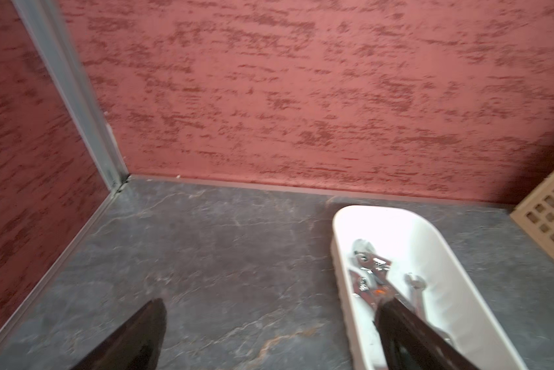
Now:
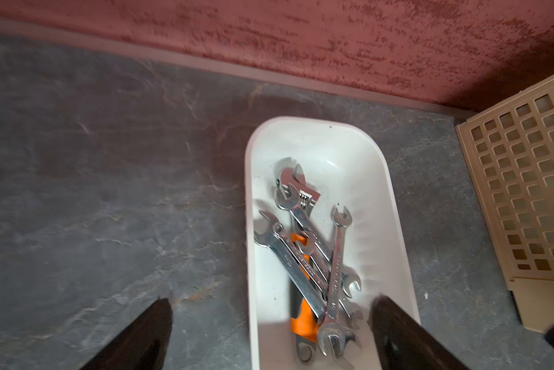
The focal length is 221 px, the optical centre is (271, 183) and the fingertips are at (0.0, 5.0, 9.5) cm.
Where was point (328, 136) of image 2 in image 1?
[387, 218]
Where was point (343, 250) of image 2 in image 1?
[425, 308]
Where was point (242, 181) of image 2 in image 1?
[329, 253]
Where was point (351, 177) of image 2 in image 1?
[415, 250]
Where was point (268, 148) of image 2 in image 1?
[345, 229]
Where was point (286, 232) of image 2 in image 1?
[369, 286]
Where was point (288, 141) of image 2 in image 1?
[358, 223]
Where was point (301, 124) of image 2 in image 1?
[365, 209]
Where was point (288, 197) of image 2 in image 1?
[366, 261]
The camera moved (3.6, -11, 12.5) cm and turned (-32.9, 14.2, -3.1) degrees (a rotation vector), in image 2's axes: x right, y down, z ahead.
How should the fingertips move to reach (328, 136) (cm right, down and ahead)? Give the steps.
Same point in image 1: (387, 218)
Lens distortion: small, but non-square pixels can throw off triangulation
Depth ~ 26.0 cm
Right of the camera ~ 6.8 cm
Down from the camera ~ -5.1 cm
Offset = (right, down, depth) - fingertips = (6.8, -5.1, 26.0) - (0.0, 5.0, 9.5) = (6.8, -10.1, 16.5) cm
Between the fingers? no
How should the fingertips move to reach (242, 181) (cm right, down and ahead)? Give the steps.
Same point in image 1: (329, 253)
Lens distortion: small, but non-square pixels can throw off triangulation
Depth ~ 26.5 cm
Right of the camera ~ -3.4 cm
Down from the camera ~ -0.1 cm
Offset = (right, down, depth) - fingertips = (-3.4, -0.1, 26.5) - (0.0, 5.0, 9.5) = (-3.4, -5.1, 17.0) cm
Between the fingers? no
